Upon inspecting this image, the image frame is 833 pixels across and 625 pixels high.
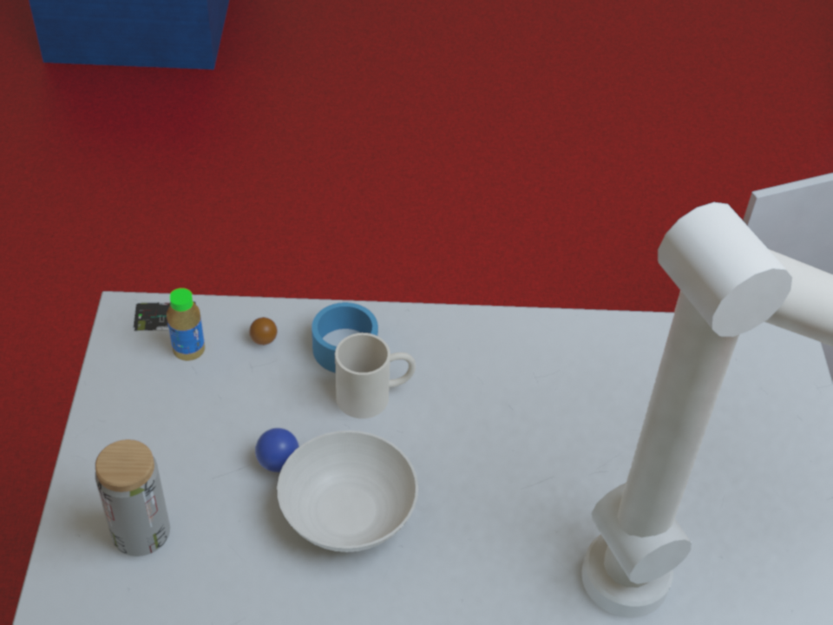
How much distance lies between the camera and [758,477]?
1.542 m

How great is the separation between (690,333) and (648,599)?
1.459ft

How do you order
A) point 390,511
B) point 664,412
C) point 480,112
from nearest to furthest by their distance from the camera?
point 664,412
point 390,511
point 480,112

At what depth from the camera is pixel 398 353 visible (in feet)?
5.101

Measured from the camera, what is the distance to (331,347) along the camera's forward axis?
5.255 ft

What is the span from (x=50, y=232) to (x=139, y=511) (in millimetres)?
1656

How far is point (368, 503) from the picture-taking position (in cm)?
148.7

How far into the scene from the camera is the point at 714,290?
3.255 feet

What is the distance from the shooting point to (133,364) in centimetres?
163.1

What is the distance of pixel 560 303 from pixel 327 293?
544mm

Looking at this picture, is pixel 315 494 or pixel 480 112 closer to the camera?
pixel 315 494

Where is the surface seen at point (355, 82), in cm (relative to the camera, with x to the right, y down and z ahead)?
(-17.1, -64.3, 330.4)

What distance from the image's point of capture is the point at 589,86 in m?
3.335

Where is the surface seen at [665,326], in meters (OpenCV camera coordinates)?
(0.362, 0.021, 1.717)

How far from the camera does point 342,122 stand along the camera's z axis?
318.1 cm

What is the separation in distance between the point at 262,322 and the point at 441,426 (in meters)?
0.290

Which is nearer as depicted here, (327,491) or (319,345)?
(327,491)
